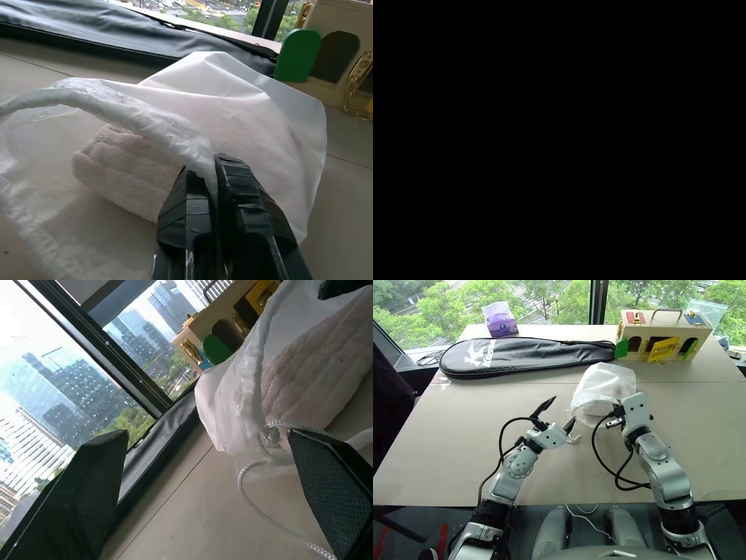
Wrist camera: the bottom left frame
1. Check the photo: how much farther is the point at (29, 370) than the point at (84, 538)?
Approx. 1182mm.
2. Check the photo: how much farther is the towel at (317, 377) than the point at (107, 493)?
Approx. 75mm.
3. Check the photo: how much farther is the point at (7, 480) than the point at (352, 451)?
Approx. 1104mm.
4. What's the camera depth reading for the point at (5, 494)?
Approx. 1158mm.
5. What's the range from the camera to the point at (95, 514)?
Approx. 68mm.
